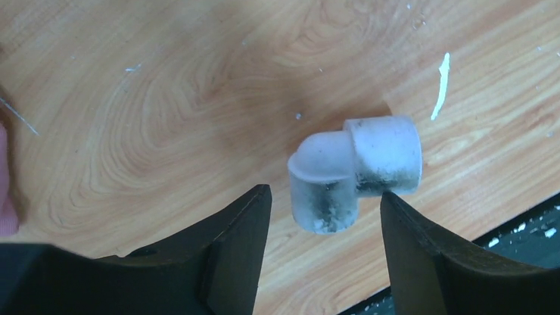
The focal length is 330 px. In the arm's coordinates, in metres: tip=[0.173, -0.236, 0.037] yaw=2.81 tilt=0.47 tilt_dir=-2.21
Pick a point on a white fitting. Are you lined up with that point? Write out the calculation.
White fitting: at (357, 162)
Going straight down, the gripper lands at: (325, 196)
Error right in the picture ≈ 0.013 m
Error up in the picture ≈ 0.020 m
Picture right, in the arm's axes = (cos(yaw), sin(yaw)) = (cos(2.81), sin(2.81)) = (-0.946, 0.326)
Picture up, in the arm's axes = (-sin(yaw), cos(yaw)) = (-0.326, -0.946)
Move = error right × picture right + error up × picture up = 0.013 × (-0.946, 0.326) + 0.020 × (-0.326, -0.946) = (-0.019, -0.015) m
Target = tip + move = (0.173, -0.236) + (-0.019, -0.015) = (0.154, -0.251) m
Length of the move = √((-0.019)² + (-0.015)²) = 0.024 m
Lined up (within 0.02 m)? 0.024 ≥ 0.02, so no
